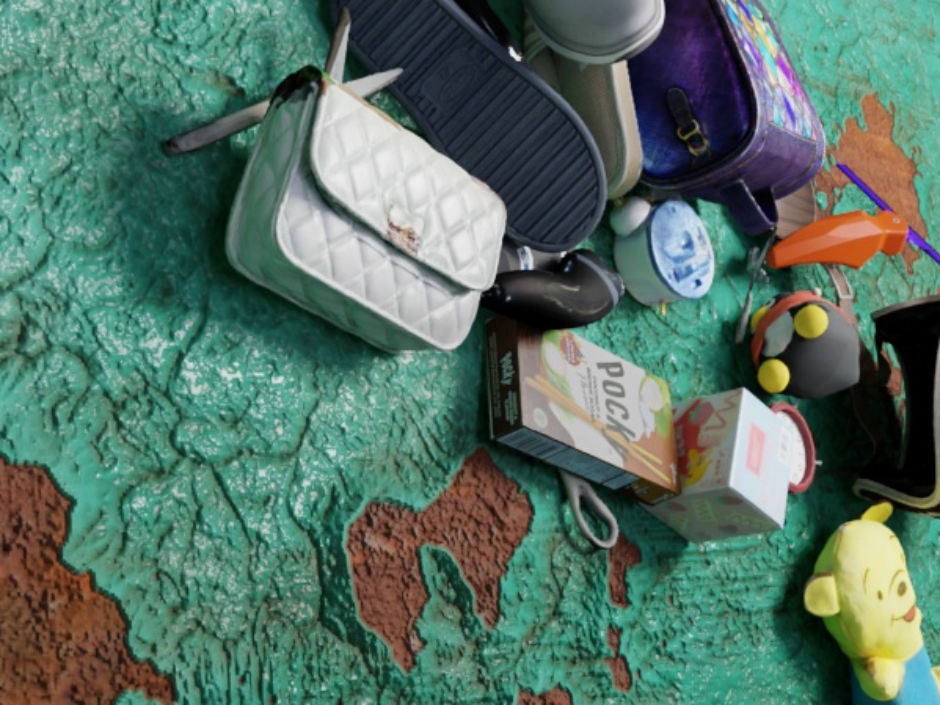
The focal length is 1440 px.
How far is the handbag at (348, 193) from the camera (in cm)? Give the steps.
Opposite edges: (251, 149), (494, 279)
Real span parallel to the image plane ≈ 18.3 cm
Apparent span = √((494 − 251)² + (279 − 149)²) = 276 px
Distance = focal length × real span ÷ apparent span = 1440 × 18.3 ÷ 276 = 95.5 cm
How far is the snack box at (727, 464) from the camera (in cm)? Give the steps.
Opposite edges: (719, 392), (718, 539)
Real span parallel to the image plane ≈ 12.1 cm
Apparent span = √((719 − 718)² + (539 − 392)²) = 147 px
Distance = focal length × real span ÷ apparent span = 1440 × 12.1 ÷ 147 = 118.5 cm
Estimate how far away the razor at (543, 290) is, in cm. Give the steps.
Opposite edges: (482, 307), (609, 268)
Real span parallel to the image plane ≈ 9.8 cm
Apparent span = √((609 − 482)² + (307 − 268)²) = 133 px
Distance = focal length × real span ÷ apparent span = 1440 × 9.8 ÷ 133 = 106.1 cm
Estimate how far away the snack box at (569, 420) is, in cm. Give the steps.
Opposite edges: (484, 366), (675, 446)
Real span parallel to the image plane ≈ 16.0 cm
Apparent span = √((675 − 484)² + (446 − 366)²) = 207 px
Distance = focal length × real span ÷ apparent span = 1440 × 16.0 ÷ 207 = 111.3 cm
